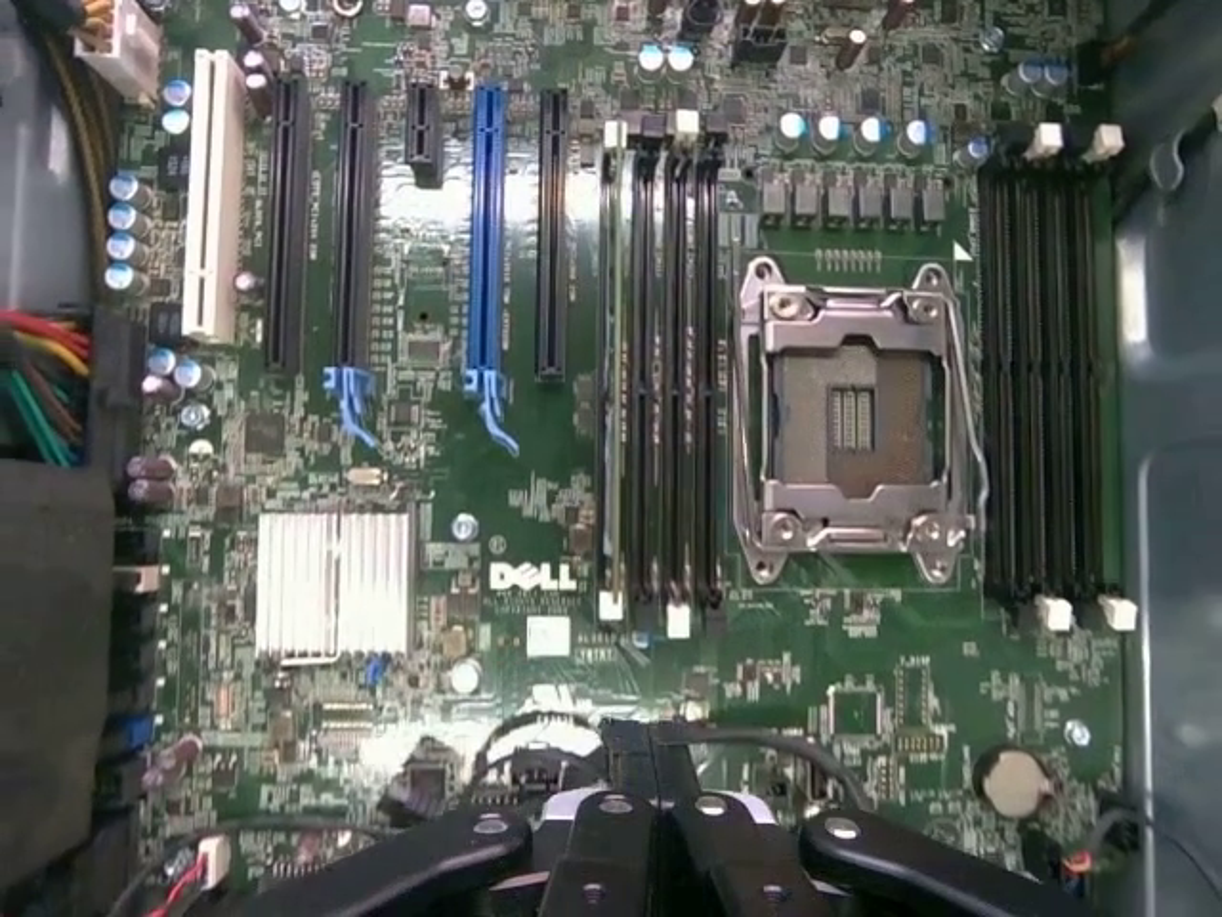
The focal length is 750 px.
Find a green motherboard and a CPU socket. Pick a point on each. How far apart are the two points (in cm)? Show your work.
Green motherboard: at (489, 612), depth ≈ 23.0 cm
CPU socket: at (854, 434), depth ≈ 23.7 cm
Difference across the image ≈ 12.6 cm
Depth difference = 23.7 − 23.0 = 0.7 cm
Total distance = √(difference across the image² + depth difference²) = √(12.6² + 0.7²) = 12.6 cm
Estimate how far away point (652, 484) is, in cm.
23.3
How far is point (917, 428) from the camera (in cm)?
23.8
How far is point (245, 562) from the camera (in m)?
0.227
